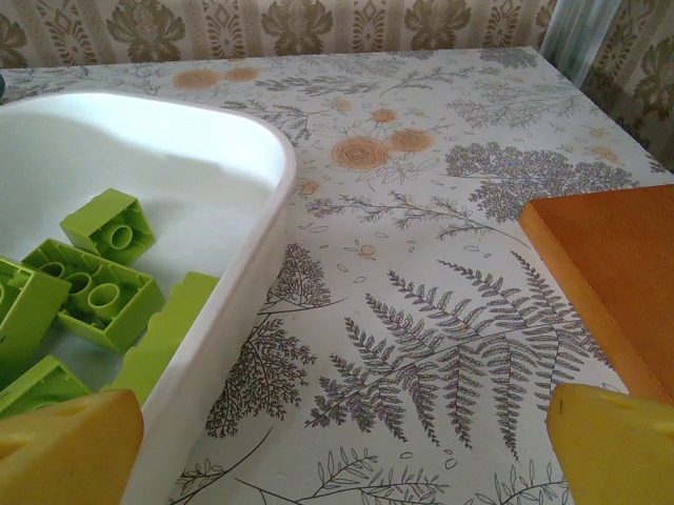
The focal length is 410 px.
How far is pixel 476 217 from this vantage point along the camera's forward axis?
0.822 ft

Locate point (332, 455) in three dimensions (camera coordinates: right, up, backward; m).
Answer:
(-0.003, -0.078, -0.158)

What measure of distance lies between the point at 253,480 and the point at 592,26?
0.497 m

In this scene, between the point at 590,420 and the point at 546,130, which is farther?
the point at 546,130

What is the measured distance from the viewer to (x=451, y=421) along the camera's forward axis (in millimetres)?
168

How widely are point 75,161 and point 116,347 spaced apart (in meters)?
0.120

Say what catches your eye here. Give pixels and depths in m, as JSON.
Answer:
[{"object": "translucent lime-green bricks", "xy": [95, 284], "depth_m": 0.181}]

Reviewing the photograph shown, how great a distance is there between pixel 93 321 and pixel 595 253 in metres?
0.241

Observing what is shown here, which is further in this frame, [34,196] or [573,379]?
[34,196]

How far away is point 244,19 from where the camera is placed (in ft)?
1.276

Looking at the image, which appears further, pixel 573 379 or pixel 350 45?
pixel 350 45

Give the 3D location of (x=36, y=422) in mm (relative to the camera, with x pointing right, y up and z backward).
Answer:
(-55, -31, -74)

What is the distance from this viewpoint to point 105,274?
0.185 metres

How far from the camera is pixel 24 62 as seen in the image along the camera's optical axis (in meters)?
0.386

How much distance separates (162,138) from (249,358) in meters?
0.124

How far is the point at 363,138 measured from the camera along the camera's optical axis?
0.306 metres

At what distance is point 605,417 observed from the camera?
0.075 m

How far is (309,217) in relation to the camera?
0.248 meters
